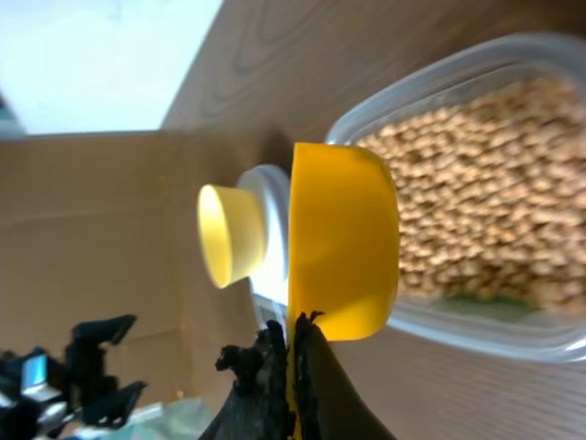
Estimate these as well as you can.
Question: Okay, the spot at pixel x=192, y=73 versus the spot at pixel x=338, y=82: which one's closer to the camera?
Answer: the spot at pixel x=338, y=82

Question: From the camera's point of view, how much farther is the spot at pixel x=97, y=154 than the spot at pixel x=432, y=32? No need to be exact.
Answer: 86 cm

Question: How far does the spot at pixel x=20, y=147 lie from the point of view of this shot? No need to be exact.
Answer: 104 cm

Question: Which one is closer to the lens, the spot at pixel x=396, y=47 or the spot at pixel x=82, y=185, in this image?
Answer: the spot at pixel x=396, y=47

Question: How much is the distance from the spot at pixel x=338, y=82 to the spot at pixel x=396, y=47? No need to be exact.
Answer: 7 cm

